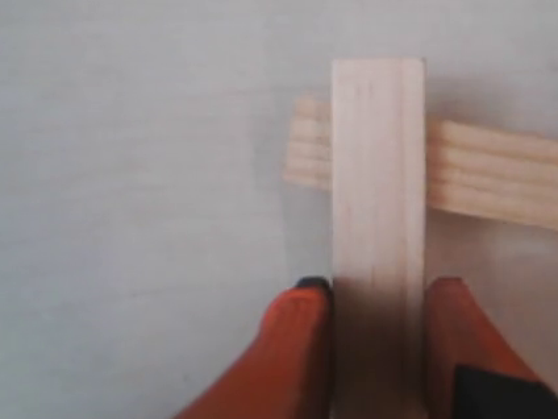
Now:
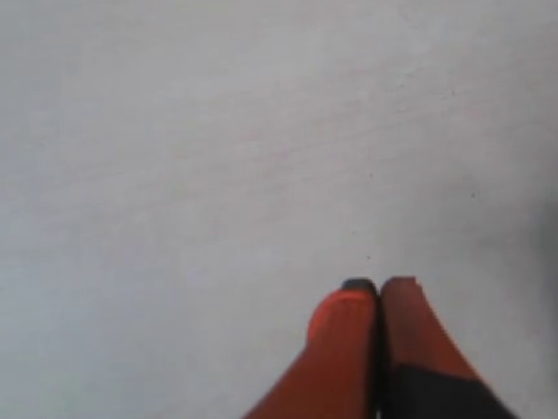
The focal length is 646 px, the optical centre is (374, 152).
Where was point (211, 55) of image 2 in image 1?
out of view
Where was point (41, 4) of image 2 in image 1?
out of view
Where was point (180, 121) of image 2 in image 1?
out of view
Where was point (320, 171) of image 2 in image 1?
out of view
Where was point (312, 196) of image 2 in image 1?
out of view
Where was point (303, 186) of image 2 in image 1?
out of view
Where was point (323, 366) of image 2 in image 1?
on the gripper
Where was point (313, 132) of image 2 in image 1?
out of view
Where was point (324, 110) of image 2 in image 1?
out of view
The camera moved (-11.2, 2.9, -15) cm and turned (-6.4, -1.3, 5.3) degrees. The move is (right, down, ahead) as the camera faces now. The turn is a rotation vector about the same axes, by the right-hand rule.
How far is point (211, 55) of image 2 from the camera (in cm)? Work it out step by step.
Match in image 1: out of view, so can't triangulate
Estimated depth: about 26.4 cm
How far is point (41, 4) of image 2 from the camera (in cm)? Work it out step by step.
Match in image 1: out of view, so can't triangulate
Estimated depth: about 25.5 cm
